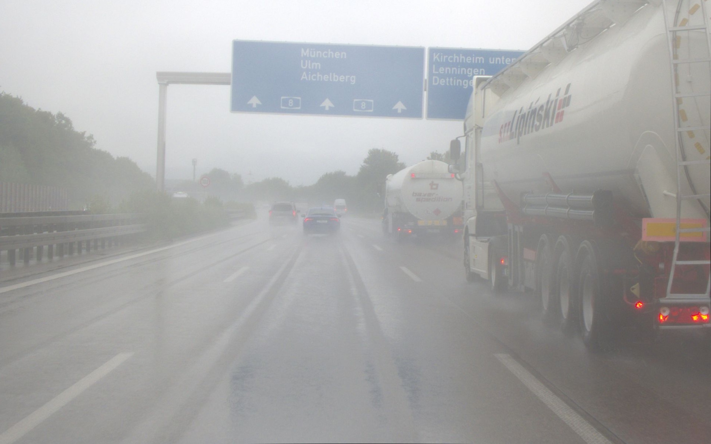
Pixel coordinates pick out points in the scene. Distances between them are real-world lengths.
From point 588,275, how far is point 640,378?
0.90 m

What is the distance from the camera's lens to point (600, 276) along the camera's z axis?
10.0 m

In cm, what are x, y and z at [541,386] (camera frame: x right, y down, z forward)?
(155, 138, 1045)

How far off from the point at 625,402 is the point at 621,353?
1.26 feet

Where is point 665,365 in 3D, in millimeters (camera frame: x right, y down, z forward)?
(2428, 1139, 9857)

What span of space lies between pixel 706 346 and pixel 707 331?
4.7 inches

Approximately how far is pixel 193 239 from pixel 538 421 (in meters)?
57.1

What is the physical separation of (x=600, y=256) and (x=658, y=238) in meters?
0.49

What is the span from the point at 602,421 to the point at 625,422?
0.18 m

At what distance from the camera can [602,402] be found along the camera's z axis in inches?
387

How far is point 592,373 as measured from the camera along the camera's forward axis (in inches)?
383

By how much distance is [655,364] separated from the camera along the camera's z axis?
9.88 m

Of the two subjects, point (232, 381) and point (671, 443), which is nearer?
point (671, 443)

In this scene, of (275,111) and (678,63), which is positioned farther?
(275,111)

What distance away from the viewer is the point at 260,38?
6560 centimetres

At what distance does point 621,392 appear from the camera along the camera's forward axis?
9796 millimetres

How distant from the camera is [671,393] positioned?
31.8 feet

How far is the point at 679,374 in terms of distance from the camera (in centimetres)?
988

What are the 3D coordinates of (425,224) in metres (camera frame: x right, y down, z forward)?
(2.75, 0.27, 48.31)

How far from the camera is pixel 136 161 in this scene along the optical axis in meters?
65.1

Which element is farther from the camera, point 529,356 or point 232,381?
point 232,381
